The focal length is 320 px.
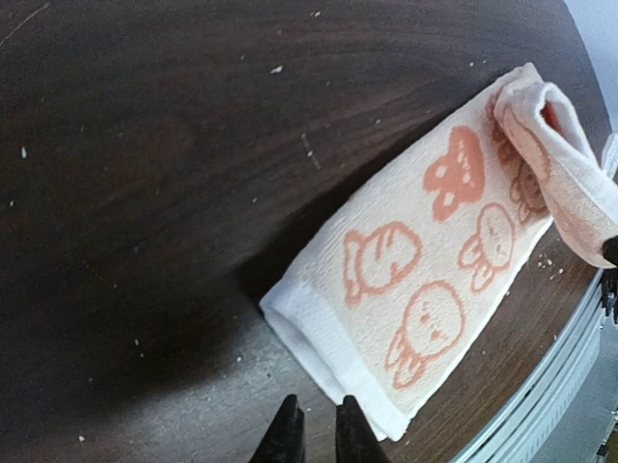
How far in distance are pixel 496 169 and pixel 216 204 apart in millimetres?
185

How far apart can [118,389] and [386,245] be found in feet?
0.457

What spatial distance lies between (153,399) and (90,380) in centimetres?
2.9

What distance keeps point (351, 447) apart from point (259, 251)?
91 millimetres

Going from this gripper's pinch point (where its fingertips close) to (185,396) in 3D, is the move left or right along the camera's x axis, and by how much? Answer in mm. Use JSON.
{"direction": "left", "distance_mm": 59}

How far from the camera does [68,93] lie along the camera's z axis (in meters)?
0.101

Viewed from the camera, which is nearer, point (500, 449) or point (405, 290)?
point (405, 290)

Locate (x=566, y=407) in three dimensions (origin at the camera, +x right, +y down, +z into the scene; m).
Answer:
(0.316, 0.211, 0.291)

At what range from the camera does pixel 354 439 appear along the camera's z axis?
6.7 centimetres

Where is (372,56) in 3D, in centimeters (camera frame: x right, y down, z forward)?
(3.2, -10.7, 16.5)

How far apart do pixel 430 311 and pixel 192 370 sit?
12.7cm

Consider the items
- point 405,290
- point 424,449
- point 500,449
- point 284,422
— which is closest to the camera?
point 284,422

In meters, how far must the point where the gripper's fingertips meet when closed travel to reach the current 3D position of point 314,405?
0.063

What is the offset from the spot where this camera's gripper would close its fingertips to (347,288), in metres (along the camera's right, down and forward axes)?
(0.012, -0.033, 0.043)

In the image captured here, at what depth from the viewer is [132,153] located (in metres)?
0.115

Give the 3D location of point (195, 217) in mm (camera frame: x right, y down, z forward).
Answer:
(-50, -10, 127)

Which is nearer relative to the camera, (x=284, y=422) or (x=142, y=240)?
(x=284, y=422)

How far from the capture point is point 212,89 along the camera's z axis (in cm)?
12.9

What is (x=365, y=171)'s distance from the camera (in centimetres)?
16.1

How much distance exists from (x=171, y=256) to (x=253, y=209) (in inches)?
1.58

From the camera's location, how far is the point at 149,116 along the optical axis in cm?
11.7

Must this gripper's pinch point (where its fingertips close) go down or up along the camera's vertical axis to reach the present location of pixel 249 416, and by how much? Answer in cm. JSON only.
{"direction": "down", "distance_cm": 2.9}

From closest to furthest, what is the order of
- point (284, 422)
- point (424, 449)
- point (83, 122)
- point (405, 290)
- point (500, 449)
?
point (284, 422) → point (83, 122) → point (405, 290) → point (424, 449) → point (500, 449)

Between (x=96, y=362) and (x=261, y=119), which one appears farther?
(x=261, y=119)

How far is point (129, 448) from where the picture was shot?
110 mm

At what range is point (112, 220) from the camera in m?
0.112

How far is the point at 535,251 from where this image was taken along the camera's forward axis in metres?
0.237
